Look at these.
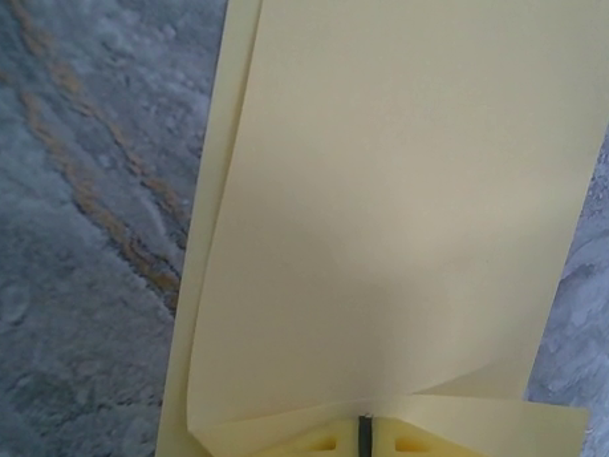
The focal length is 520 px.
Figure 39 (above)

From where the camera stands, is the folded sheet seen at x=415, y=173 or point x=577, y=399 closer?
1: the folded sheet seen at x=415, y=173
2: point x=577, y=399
1
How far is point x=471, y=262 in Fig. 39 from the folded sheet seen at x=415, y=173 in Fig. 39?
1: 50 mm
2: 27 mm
2
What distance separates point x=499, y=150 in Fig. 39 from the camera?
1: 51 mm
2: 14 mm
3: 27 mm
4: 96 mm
4
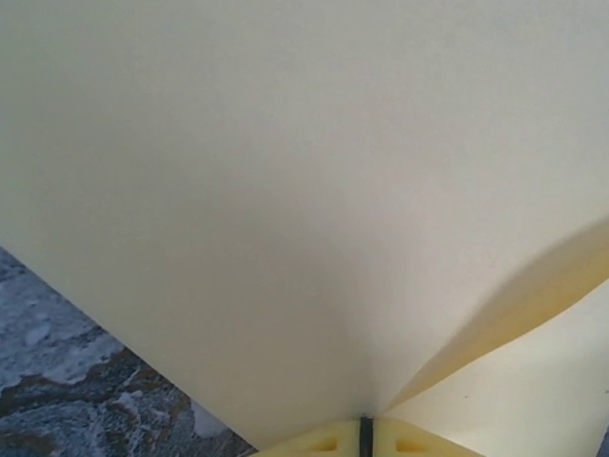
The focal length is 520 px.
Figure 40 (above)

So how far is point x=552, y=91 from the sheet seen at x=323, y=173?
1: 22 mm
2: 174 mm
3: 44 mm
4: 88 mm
3
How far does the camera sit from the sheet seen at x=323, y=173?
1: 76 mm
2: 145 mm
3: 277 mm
1
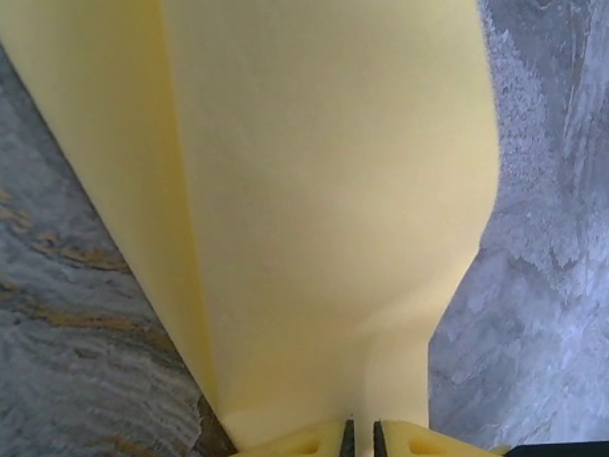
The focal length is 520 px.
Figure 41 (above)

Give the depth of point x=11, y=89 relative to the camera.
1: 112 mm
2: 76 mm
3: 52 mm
3
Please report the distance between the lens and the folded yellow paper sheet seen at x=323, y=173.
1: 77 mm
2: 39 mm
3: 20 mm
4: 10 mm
1
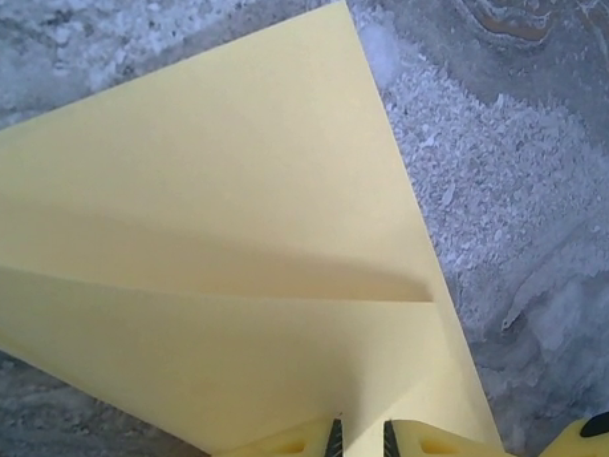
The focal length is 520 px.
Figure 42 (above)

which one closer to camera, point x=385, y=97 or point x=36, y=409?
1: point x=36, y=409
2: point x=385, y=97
1
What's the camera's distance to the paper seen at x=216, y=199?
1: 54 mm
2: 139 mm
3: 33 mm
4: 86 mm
4
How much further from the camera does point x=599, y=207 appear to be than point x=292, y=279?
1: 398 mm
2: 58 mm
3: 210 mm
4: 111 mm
2
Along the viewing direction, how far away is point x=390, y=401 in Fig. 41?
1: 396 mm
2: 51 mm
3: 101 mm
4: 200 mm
3
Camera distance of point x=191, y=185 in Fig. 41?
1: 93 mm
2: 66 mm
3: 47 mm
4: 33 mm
2
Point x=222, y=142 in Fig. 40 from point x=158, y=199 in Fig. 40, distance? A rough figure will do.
11 mm
